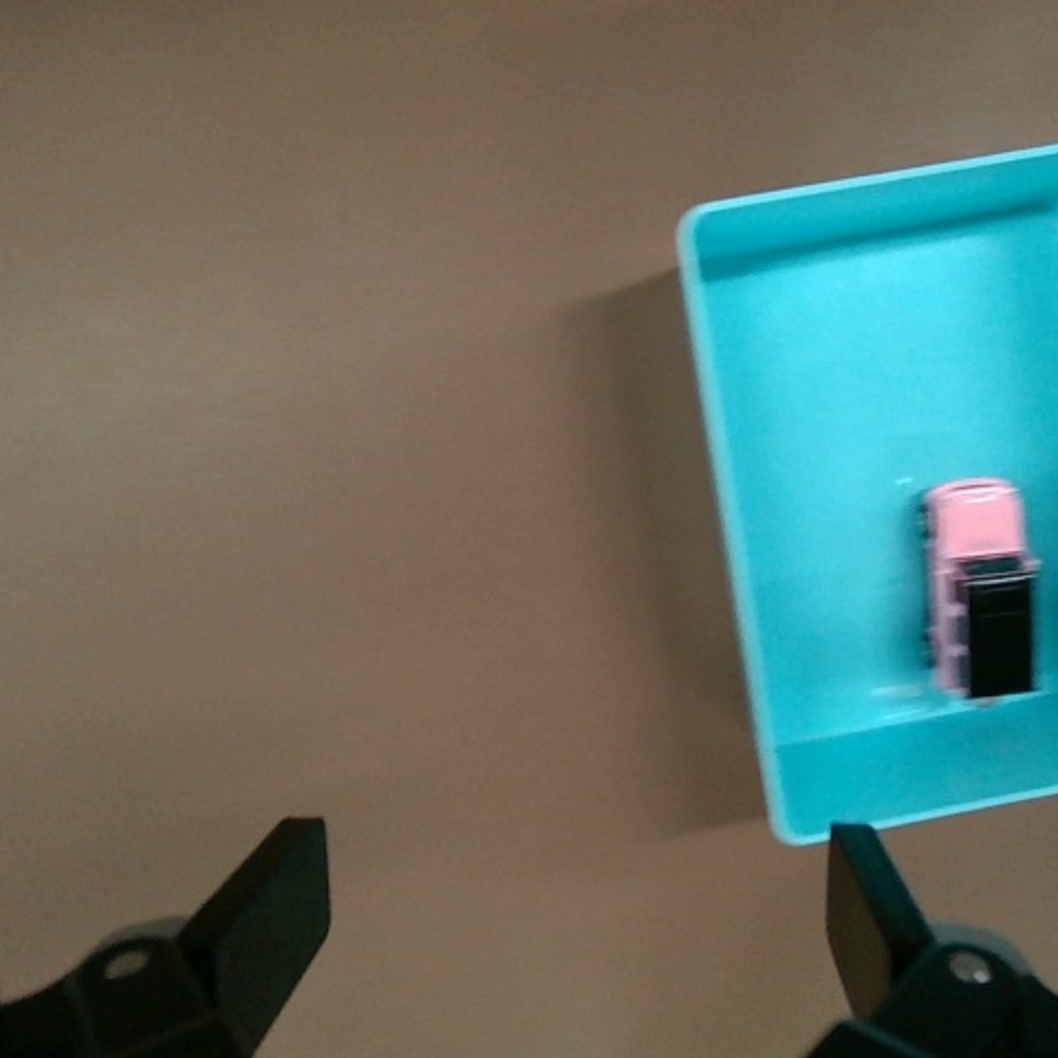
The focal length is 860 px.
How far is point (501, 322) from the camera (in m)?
0.489
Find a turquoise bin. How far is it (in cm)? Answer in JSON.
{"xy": [918, 329], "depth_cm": 49.9}
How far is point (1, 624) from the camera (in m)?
0.499
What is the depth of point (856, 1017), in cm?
12.9
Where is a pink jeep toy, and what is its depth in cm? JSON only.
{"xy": [981, 571], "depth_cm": 48.0}
